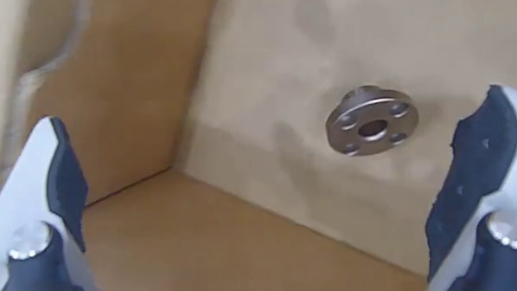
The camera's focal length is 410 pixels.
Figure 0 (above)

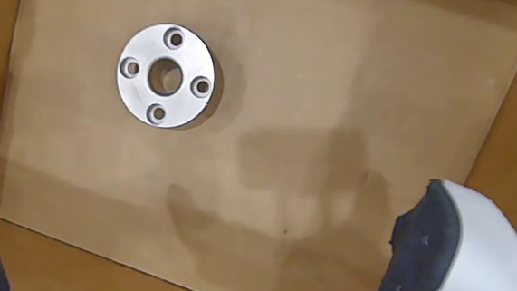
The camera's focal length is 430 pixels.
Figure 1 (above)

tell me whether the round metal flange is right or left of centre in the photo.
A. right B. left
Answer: B.
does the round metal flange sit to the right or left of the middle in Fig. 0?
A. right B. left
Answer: A.
